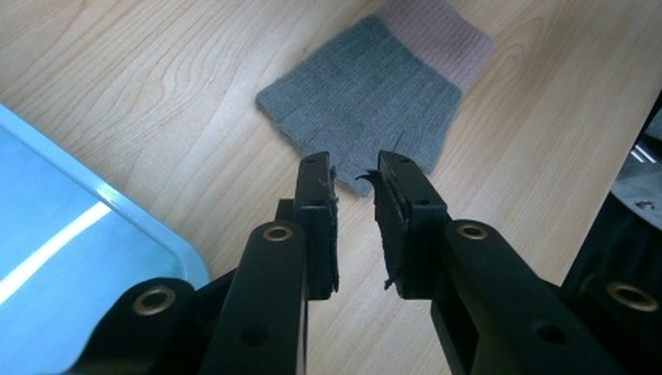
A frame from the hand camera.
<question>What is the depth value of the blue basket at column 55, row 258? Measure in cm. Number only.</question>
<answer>17.4</answer>
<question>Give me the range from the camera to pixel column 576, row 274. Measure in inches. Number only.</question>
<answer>9.1</answer>
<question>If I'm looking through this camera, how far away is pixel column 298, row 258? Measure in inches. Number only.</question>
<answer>2.7</answer>
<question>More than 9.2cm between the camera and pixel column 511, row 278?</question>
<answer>no</answer>
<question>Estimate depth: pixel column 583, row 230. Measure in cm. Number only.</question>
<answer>23.9</answer>
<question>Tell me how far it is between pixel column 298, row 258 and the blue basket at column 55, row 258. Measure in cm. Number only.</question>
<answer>17.4</answer>
